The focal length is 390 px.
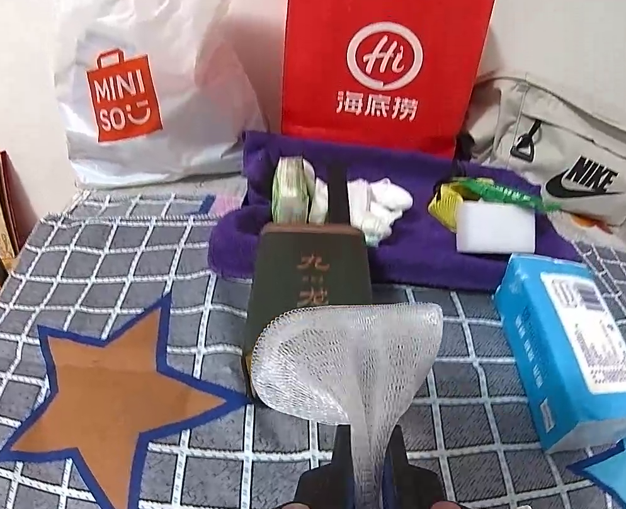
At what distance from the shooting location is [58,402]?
9.06 inches

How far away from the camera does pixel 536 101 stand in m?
0.429

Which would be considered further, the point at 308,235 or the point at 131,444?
the point at 308,235

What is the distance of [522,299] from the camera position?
0.903 feet

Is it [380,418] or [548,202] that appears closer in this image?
[380,418]

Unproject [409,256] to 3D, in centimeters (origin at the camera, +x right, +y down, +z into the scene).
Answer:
(8.1, 0.0, 32.0)

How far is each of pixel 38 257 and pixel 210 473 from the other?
0.307 metres

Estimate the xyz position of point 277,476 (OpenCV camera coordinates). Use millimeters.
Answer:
(-25, 132, 206)

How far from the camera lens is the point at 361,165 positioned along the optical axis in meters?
0.475

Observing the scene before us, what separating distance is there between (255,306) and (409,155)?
0.326m

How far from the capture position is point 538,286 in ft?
0.881

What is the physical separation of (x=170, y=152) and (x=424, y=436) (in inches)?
15.07

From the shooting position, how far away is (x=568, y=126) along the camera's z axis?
0.427 m

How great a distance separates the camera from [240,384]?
0.252 m

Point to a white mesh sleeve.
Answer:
(354, 368)

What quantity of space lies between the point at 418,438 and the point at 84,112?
472 mm

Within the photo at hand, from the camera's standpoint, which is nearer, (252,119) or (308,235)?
(308,235)

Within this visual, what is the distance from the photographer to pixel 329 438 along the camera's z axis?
0.225 meters
